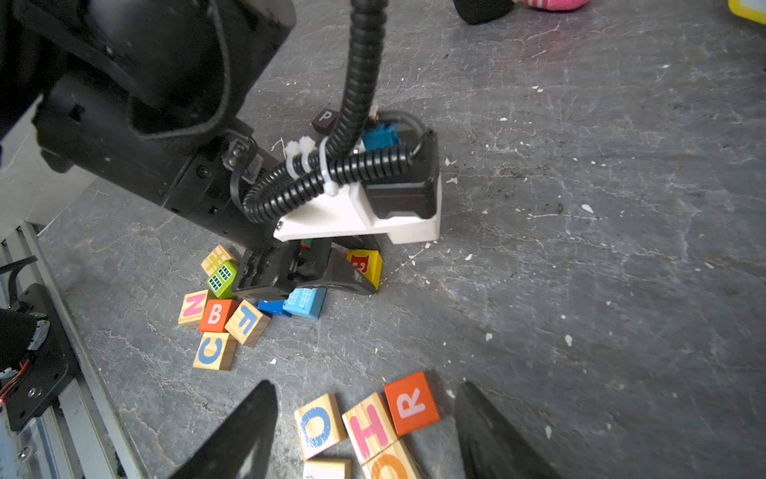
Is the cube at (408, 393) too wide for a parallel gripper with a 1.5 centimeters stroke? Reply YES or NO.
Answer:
YES
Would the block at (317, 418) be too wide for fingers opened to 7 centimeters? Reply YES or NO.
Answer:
NO
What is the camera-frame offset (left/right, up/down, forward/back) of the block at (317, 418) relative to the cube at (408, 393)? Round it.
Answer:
left by 6 centimeters, down by 2 centimeters and forward by 1 centimeter
